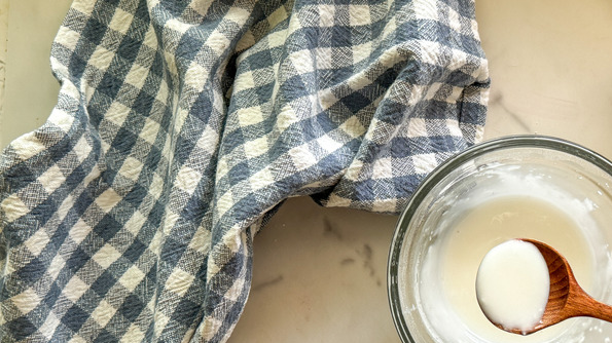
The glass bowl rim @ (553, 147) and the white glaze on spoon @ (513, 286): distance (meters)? A straight line from the glass bowl rim @ (553, 147) to the white glaze on spoon @ (513, 286) would be 0.072 m long.
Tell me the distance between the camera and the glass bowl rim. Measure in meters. The estimated depth of the glass bowl rim from the camera is 0.521 m.
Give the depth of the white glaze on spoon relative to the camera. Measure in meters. Along the camera's viewing axis, the white glaze on spoon is 0.521 m out.
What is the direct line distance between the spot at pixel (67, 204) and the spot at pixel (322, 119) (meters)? The distance of the spot at pixel (67, 204) from the spot at pixel (322, 119) is about 0.144 m.
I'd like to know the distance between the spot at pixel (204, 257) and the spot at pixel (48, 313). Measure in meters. From the spot at pixel (204, 257) to the spot at pixel (48, 313) it is 0.090 m.
